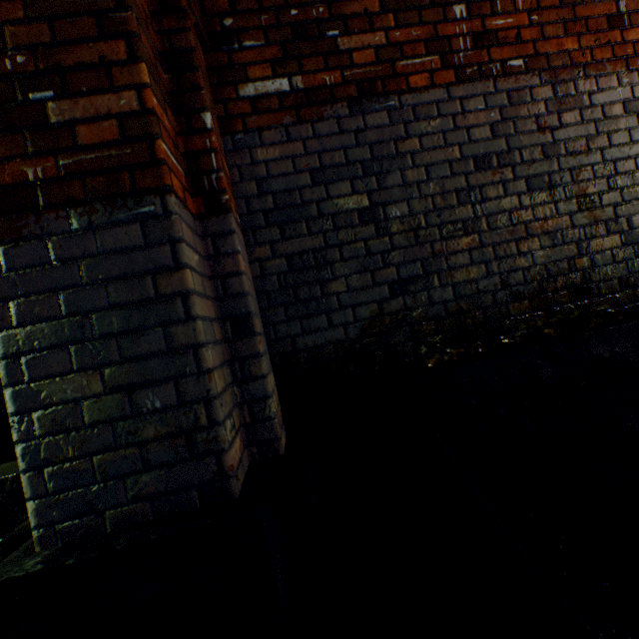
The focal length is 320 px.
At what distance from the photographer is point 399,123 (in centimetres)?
193

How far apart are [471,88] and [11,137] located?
2324 millimetres

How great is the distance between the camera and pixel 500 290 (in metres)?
1.97

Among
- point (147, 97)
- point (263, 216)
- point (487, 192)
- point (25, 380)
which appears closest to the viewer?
point (25, 380)

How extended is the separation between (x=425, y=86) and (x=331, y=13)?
2.26ft

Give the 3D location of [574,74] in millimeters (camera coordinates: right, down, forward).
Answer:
(1636, -1572, 2049)

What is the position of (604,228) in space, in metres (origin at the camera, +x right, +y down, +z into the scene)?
(1.83, -0.59, 2.05)

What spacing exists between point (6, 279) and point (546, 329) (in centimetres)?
263

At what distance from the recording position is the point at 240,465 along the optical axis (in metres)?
1.22

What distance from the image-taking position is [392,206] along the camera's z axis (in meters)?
1.92

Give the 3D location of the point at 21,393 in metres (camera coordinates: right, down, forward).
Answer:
(-0.98, 0.24, 1.05)

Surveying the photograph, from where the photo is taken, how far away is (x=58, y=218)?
1.08m

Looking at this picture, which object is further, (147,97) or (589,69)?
(589,69)

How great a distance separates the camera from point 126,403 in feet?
3.54

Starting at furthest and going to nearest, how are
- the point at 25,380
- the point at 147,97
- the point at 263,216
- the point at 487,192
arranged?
the point at 487,192
the point at 263,216
the point at 147,97
the point at 25,380

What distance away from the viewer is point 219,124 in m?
1.82

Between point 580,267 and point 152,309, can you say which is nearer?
point 152,309

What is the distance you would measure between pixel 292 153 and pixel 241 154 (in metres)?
0.29

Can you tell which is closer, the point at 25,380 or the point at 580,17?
the point at 25,380

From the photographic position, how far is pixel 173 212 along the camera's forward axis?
112 centimetres

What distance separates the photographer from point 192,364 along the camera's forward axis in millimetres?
1104

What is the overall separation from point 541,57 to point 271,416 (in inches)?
107

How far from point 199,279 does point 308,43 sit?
5.37 ft
